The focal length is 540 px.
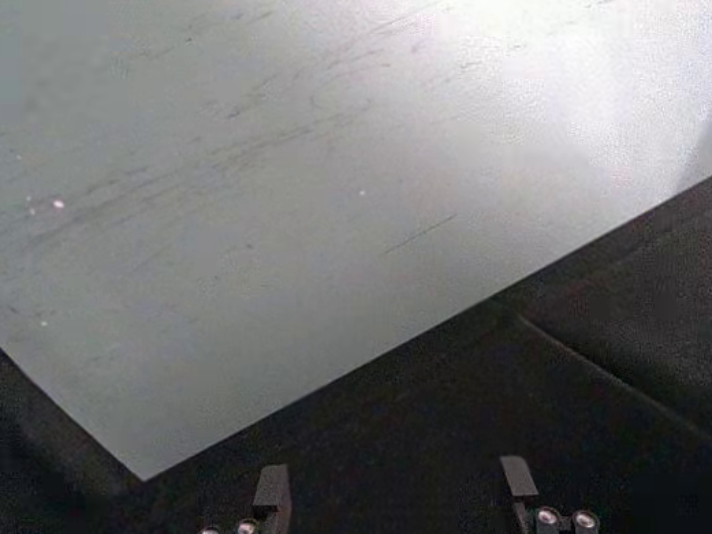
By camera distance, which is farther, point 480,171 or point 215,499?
point 480,171

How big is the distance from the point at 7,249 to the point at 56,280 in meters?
0.06

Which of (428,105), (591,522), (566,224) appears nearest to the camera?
(591,522)

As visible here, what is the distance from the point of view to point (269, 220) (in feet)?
2.23

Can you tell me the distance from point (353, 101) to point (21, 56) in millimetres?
354

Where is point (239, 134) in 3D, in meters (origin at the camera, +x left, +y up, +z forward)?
(0.136, 0.155, 0.636)

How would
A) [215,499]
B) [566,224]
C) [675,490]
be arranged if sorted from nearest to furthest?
[675,490]
[215,499]
[566,224]

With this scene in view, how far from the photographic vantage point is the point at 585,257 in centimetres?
43.4

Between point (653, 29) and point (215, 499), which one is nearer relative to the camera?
point (215, 499)

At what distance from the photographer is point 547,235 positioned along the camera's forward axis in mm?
814

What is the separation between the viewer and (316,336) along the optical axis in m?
0.75

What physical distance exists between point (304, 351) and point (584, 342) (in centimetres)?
45.9

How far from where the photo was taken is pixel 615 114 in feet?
2.57

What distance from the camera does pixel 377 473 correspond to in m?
0.33

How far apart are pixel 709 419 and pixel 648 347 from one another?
64mm

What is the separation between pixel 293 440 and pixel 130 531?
0.12 metres

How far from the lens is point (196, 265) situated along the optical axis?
0.67 m

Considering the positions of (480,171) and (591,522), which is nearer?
(591,522)

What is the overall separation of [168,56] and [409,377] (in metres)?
0.44

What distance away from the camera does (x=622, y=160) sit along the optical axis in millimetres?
814

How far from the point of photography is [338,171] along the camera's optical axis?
684 mm

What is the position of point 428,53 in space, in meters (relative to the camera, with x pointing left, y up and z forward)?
(-0.091, 0.268, 0.672)

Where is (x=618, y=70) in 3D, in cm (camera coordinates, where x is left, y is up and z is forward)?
(-38.0, 28.5, 76.3)
